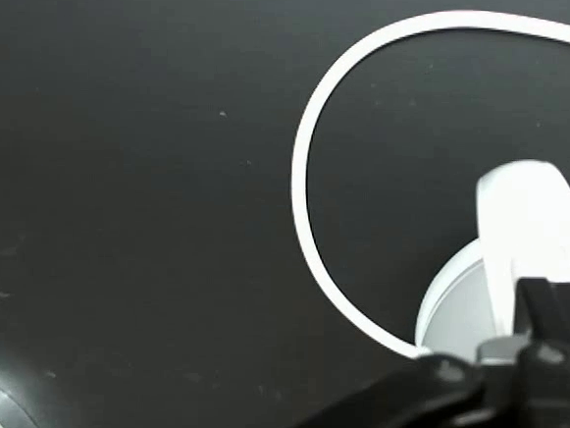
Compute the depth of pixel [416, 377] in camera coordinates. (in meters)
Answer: 0.116 meters
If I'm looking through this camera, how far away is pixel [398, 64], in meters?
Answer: 0.334 meters
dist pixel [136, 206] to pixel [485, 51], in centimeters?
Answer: 18.9 centimeters
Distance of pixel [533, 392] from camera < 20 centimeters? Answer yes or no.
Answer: yes
